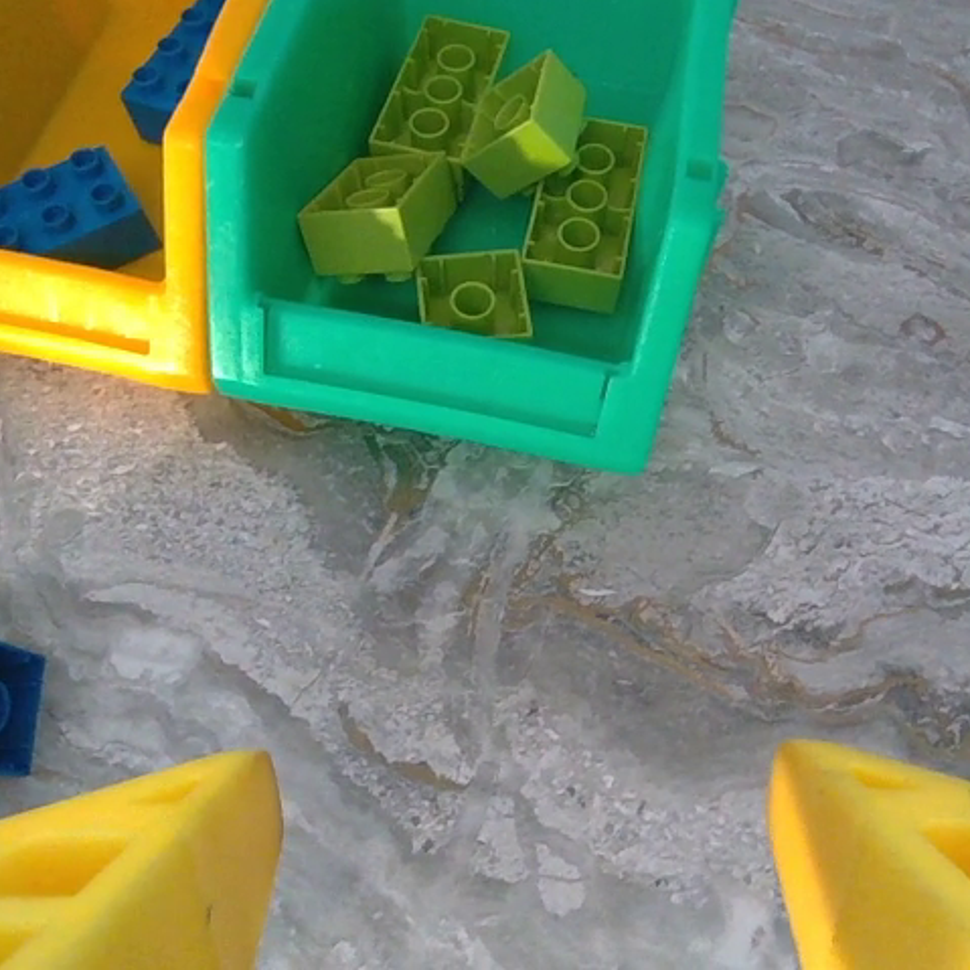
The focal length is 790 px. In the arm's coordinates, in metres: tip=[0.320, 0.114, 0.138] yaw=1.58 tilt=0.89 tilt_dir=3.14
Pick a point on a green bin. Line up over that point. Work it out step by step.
Green bin: at (436, 381)
Spot straight below the gripper: (523, 825)
Gap right in the picture ≈ -0.020 m
Gap up in the picture ≈ 0.106 m
Picture right, in the arm's axes = (cos(yaw), sin(yaw)) = (cos(1.58), sin(1.58)) = (-0.009, 1.000)
Picture up, in the arm's axes = (-sin(yaw), cos(yaw)) = (-1.000, -0.009)
Move = gap right × picture right + gap up × picture up = -0.020 × (-0.009, 1.000) + 0.106 × (-1.000, -0.009) = (-0.106, -0.021) m
Target = tip + move = (0.320, 0.114) + (-0.106, -0.021) = (0.214, 0.093) m
Length of the move = √((-0.106)² + (-0.021)²) = 0.108 m
Lined up already (within 0.02 m)? 0.108 ≥ 0.02, so no
